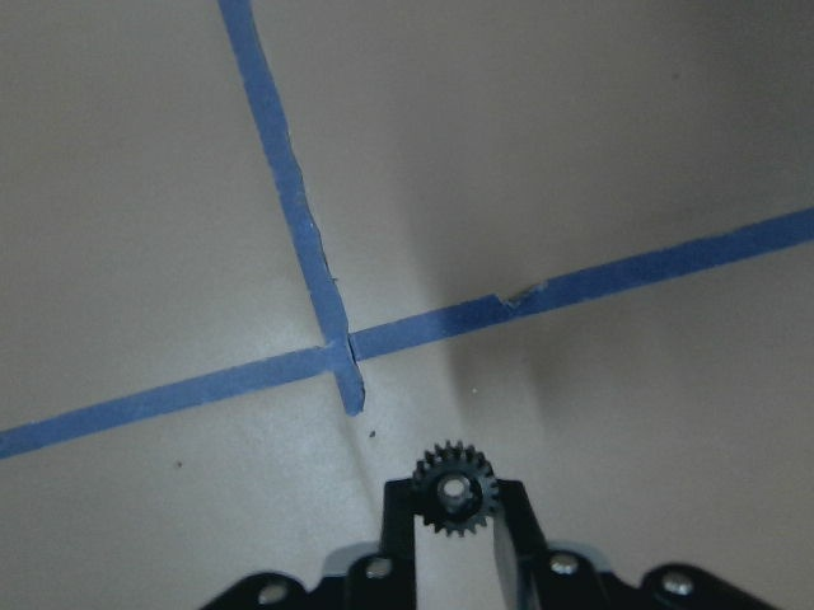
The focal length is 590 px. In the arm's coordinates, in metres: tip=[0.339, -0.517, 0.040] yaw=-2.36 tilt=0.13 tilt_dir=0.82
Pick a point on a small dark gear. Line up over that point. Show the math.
Small dark gear: pixel (453, 479)
Going straight down, the gripper lands at: (454, 521)
Gap right in the picture ≈ 0.000 m
Gap up in the picture ≈ 0.016 m
Picture right, in the arm's axes = (cos(yaw), sin(yaw)) = (cos(-2.36), sin(-2.36)) = (-0.710, -0.704)
Picture up, in the arm's axes = (-sin(yaw), cos(yaw)) = (0.704, -0.710)
Move = gap right × picture right + gap up × picture up = 0.000 × (-0.710, -0.704) + 0.016 × (0.704, -0.710) = (0.011, -0.011) m
New position = tip + move = (0.339, -0.517) + (0.011, -0.011) = (0.350, -0.528) m
Distance to move = √(0.011² + (-0.011)²) = 0.016 m
Already lined up (within 0.02 m)? 0.016 < 0.02, so yes
